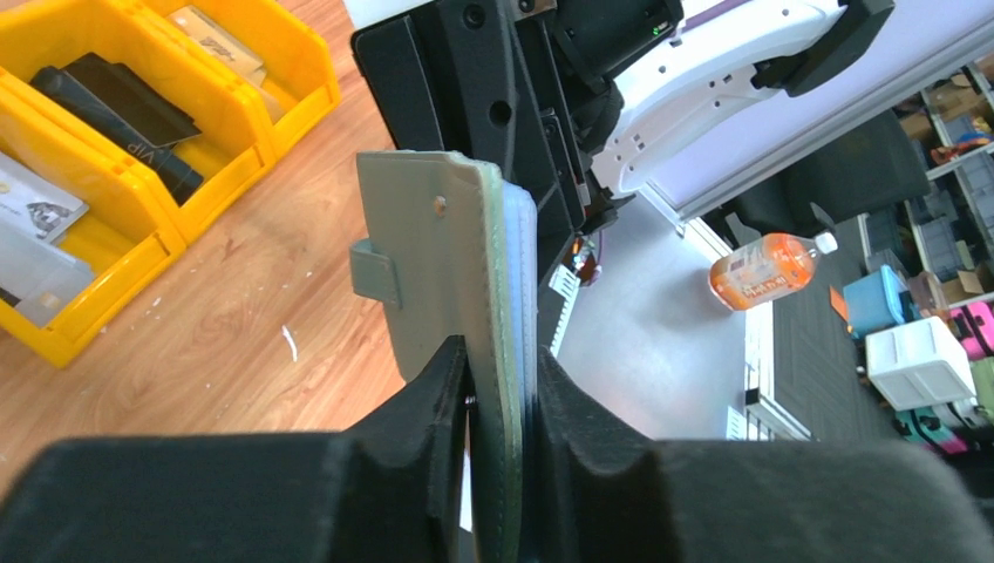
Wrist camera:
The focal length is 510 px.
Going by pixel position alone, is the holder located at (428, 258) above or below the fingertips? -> above
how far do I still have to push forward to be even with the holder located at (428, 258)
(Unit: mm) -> 8
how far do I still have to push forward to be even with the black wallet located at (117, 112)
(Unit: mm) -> 280
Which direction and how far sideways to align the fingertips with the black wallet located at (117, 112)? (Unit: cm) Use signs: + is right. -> -31.8
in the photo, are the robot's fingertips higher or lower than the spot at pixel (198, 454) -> higher
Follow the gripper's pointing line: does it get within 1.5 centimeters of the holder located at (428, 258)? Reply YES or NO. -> NO
